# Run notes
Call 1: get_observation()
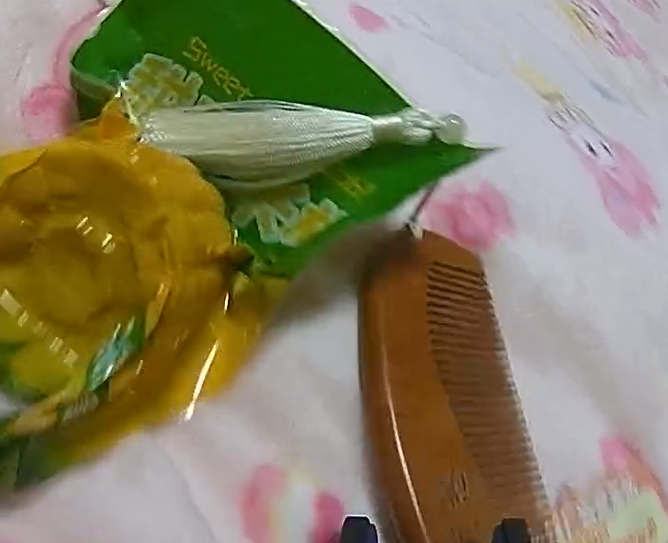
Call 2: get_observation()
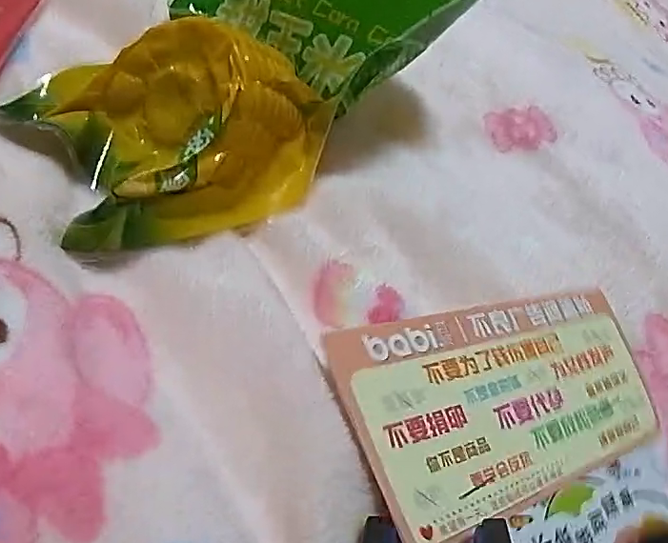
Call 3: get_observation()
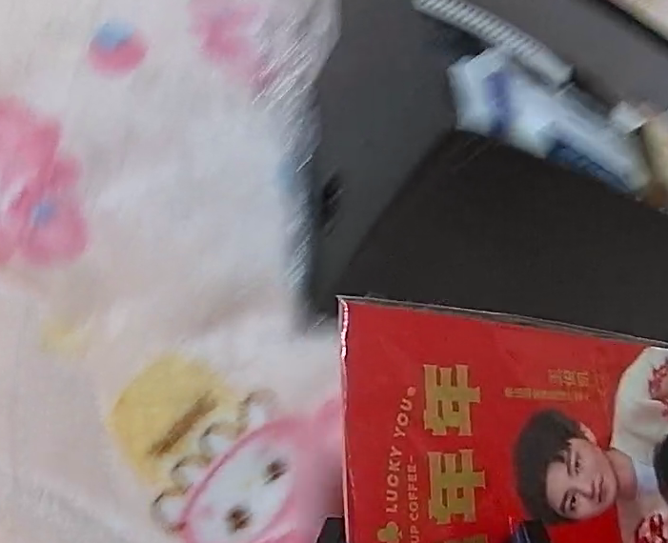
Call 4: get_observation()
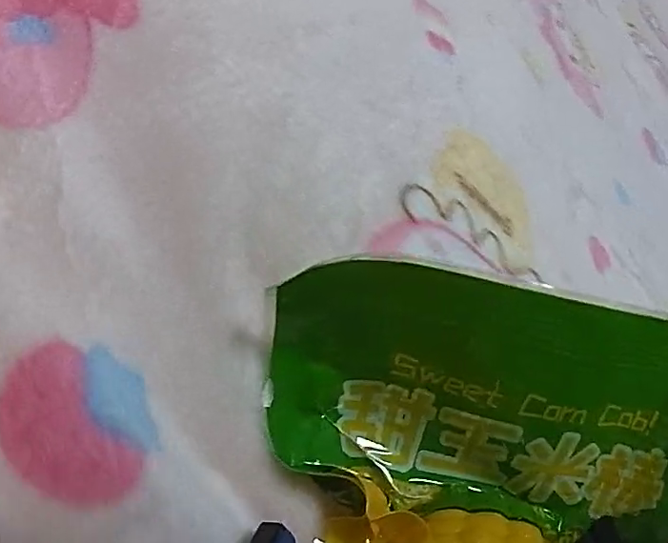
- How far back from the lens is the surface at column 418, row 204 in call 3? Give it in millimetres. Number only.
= 212
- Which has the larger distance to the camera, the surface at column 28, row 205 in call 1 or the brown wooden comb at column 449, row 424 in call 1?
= brown wooden comb at column 449, row 424 in call 1
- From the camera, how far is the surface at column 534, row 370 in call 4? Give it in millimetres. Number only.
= 104
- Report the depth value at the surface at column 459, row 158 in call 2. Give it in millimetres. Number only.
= 189
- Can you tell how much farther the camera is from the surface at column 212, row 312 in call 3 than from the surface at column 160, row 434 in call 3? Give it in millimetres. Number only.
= 33
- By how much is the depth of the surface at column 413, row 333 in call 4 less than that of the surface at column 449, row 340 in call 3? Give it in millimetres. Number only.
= 27
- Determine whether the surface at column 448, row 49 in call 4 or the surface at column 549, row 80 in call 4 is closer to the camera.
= surface at column 448, row 49 in call 4
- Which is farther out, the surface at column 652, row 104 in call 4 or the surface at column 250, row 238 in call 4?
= surface at column 652, row 104 in call 4
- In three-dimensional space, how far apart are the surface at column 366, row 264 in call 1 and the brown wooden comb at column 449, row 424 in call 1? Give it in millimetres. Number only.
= 47
